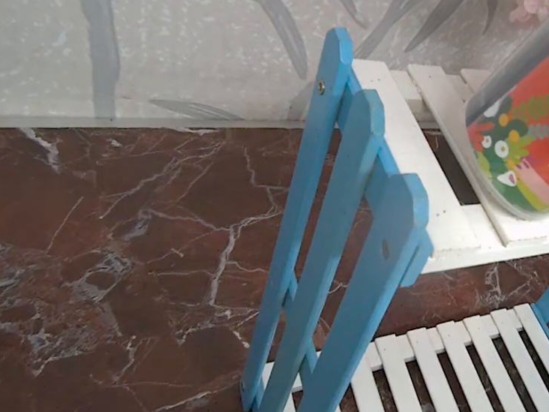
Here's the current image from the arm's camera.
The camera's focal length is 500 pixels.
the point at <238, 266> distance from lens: 488 mm
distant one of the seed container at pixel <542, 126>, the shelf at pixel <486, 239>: the shelf
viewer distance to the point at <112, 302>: 455 mm
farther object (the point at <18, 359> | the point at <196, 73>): the point at <196, 73>
